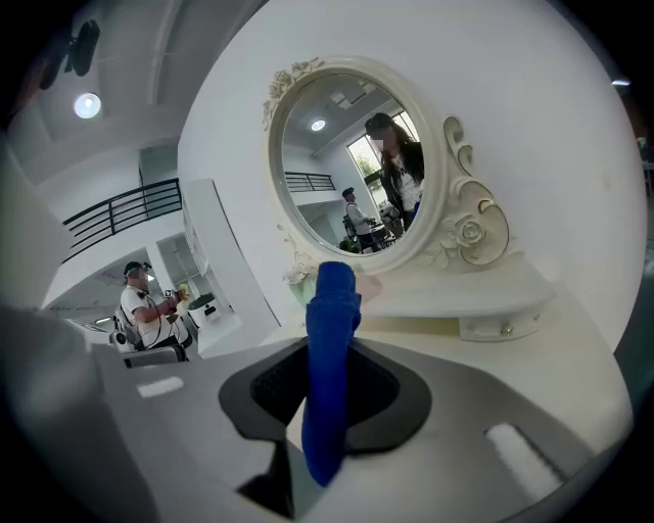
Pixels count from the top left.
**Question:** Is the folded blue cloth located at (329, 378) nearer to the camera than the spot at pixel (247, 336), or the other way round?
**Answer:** The folded blue cloth located at (329, 378) is nearer.

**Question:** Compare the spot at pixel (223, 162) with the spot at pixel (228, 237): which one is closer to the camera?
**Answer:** The spot at pixel (223, 162) is closer to the camera.

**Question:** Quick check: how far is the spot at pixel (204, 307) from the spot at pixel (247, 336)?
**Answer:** approx 144.8 centimetres

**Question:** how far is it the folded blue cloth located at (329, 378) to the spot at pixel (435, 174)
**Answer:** approx 36.2 centimetres

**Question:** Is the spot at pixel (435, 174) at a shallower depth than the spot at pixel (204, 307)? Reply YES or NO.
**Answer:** YES

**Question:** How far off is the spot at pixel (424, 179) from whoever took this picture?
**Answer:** Depth: 27.1 centimetres.

